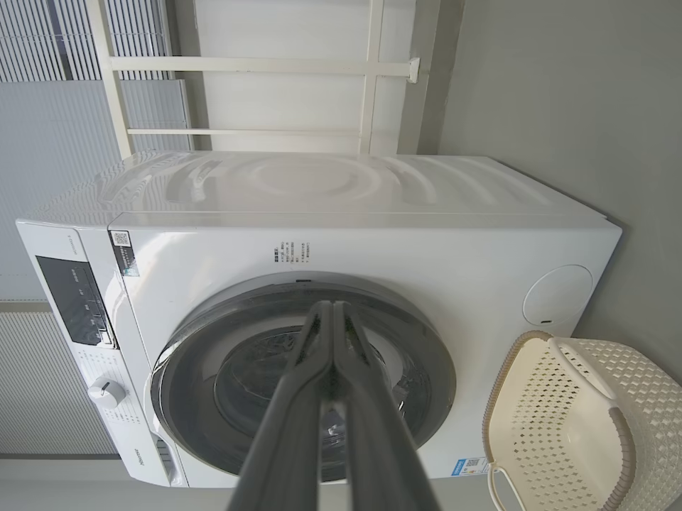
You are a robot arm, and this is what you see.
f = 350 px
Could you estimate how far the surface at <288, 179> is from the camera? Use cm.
59.0 centimeters
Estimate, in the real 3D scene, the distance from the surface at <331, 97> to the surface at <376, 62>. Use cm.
18.4 centimeters
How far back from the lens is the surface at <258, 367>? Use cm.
56.2 centimeters
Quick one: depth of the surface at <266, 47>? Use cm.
107.8 centimeters
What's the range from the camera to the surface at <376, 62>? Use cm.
102.3 centimeters
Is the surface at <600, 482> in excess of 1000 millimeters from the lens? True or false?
false
